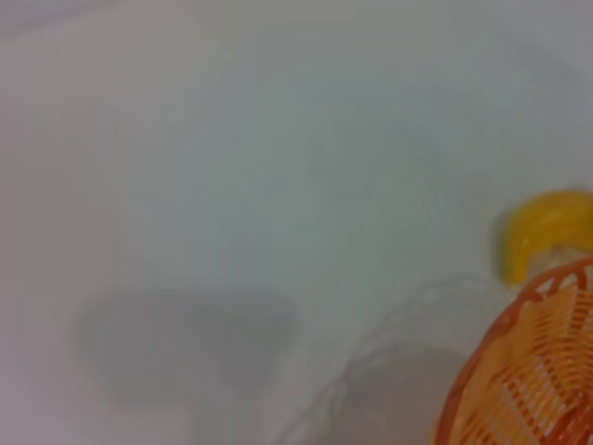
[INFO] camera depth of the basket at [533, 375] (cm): 28.2
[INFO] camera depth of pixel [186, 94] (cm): 37.1
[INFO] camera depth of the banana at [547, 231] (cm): 35.5
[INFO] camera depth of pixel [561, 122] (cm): 47.4
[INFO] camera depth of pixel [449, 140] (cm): 41.8
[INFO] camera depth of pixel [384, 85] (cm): 43.8
